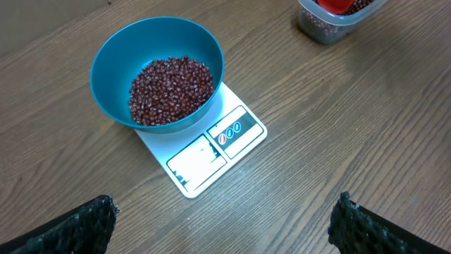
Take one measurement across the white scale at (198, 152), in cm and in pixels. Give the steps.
Actual span: about 15.2 cm
Edge pixels: (162, 166), (245, 104)
Apparent span = sqrt((245 - 162)^2 + (166 - 104)^2) = 104 px
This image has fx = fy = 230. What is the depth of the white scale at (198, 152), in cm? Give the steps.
Depth = focal length * actual span / apparent span = 230 * 15.2 / 104 = 33.6 cm
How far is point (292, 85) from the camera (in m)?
0.39
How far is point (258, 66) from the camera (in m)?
0.41
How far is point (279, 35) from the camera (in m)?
0.43
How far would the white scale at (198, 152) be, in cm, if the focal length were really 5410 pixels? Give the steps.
Depth = focal length * actual span / apparent span = 5410 * 15.2 / 104 = 790.7 cm
